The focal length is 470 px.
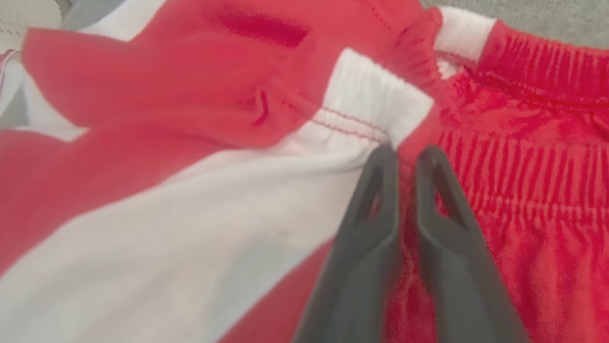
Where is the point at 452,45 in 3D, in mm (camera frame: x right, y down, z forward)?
(41, -36, 127)

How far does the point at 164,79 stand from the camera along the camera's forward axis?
0.472ft

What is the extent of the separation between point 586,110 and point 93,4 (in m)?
0.172

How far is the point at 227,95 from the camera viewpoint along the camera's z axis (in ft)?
0.448

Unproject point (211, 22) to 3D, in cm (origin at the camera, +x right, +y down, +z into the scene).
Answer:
(-2.8, -4.6, 15.0)

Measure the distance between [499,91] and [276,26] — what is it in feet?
0.226

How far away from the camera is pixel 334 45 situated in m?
0.127

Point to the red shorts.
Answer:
(587, 257)

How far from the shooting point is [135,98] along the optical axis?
14.4 centimetres

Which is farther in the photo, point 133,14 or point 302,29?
point 133,14

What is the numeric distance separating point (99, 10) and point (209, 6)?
5.3 centimetres

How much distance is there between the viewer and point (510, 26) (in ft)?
0.432

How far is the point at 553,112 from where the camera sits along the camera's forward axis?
0.122 m

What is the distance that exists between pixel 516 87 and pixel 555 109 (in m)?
0.013

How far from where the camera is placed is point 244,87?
0.136 meters

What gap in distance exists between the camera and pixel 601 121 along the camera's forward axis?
0.378 feet

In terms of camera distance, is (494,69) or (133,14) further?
(133,14)
